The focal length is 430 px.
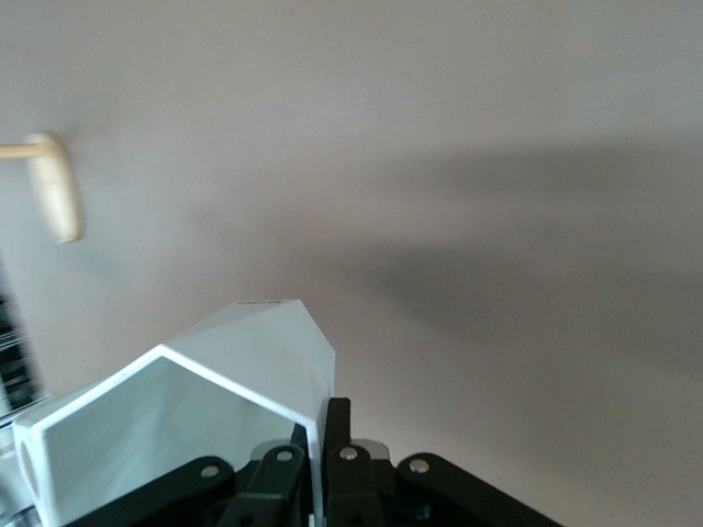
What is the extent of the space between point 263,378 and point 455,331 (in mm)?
261

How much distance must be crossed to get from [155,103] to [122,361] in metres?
0.616

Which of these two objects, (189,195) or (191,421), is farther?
(189,195)

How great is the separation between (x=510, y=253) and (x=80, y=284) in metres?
0.964

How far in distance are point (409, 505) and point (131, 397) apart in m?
0.110

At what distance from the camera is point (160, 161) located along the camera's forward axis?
0.586m

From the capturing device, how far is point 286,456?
11.7 centimetres

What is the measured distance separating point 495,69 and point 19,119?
3.323 feet

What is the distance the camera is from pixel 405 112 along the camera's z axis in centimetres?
34.0

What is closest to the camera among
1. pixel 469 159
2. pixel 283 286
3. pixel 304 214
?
pixel 469 159

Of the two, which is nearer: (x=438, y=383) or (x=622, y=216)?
(x=622, y=216)

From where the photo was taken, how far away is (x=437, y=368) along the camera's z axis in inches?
15.53

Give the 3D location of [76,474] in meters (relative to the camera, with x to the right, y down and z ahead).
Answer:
(-0.093, 0.070, 0.141)

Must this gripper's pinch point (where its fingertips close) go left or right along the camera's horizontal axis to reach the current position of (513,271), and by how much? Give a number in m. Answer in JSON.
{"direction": "right", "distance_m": 0.132}

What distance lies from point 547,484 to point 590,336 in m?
0.148

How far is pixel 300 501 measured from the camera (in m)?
0.109

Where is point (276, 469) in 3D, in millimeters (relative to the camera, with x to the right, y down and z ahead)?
(-20, 53, 110)

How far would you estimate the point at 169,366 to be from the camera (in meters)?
0.169

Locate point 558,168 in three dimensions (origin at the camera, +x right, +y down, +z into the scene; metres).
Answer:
(0.137, -0.065, 0.284)

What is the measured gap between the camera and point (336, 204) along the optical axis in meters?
0.413

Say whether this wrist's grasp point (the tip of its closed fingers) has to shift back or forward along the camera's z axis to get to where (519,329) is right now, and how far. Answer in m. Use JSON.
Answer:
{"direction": "forward", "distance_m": 0.171}

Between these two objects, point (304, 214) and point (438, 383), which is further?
point (304, 214)

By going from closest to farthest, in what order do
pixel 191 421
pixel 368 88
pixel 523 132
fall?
pixel 191 421 < pixel 523 132 < pixel 368 88

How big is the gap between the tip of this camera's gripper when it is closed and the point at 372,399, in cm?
30.9

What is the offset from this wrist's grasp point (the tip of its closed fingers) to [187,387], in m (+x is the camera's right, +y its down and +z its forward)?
(-0.060, -0.008, 0.015)

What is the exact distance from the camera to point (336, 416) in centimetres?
14.3

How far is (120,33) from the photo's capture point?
55.4cm
